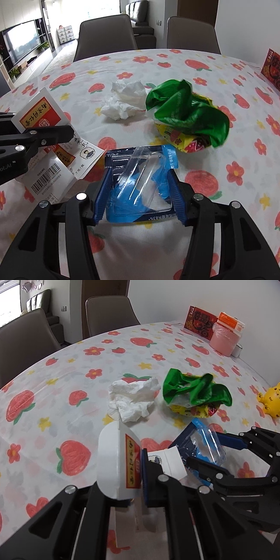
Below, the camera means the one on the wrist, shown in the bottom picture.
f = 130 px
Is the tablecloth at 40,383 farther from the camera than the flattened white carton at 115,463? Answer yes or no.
yes

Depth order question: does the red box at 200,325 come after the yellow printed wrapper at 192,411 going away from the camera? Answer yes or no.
yes

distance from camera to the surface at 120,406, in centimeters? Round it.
It's roughly 18 cm from the lens.

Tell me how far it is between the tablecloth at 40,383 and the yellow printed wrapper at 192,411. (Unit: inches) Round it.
About 12 in.

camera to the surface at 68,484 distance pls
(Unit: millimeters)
Roughly 131 mm from the viewpoint.

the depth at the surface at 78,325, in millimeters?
Approximately 1438 mm.

